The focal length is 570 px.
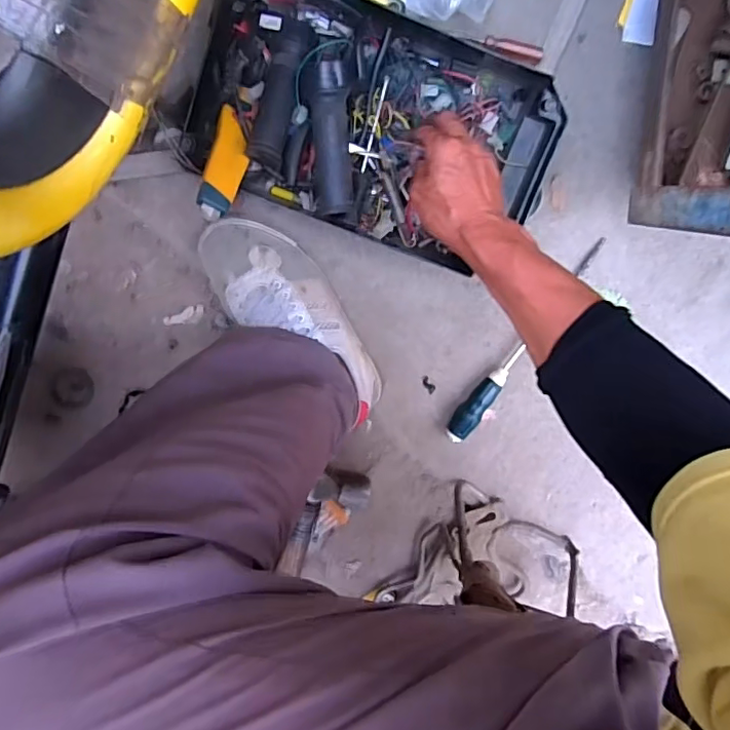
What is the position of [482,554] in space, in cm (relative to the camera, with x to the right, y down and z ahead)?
(14.7, 23.4, 74.2)

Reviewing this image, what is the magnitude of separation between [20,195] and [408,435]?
20.39 inches

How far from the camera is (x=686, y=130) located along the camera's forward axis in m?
0.54

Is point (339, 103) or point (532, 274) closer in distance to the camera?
point (532, 274)

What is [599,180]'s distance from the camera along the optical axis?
2.088ft

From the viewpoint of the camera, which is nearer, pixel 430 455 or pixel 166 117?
pixel 166 117

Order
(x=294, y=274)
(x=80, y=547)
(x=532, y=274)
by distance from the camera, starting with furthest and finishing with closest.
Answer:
(x=294, y=274)
(x=532, y=274)
(x=80, y=547)

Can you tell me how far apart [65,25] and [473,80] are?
1.393 ft

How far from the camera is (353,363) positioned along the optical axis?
631mm

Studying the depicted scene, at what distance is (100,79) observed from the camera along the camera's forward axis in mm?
299

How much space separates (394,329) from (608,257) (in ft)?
0.86

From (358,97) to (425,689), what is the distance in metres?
0.51

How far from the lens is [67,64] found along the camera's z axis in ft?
0.89

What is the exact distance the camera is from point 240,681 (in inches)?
10.87

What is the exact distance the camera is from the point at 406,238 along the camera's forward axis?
60.7 centimetres

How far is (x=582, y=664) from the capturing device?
0.36m

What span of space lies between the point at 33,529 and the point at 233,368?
0.24 meters

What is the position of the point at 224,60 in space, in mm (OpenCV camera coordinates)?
(-137, -299, 531)

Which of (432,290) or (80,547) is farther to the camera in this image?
(432,290)

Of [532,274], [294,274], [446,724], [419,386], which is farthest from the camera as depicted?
[419,386]

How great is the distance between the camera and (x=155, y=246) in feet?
2.10

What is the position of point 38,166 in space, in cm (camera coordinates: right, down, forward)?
(-17.1, -10.5, 28.9)

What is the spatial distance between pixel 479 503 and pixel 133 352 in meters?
0.46
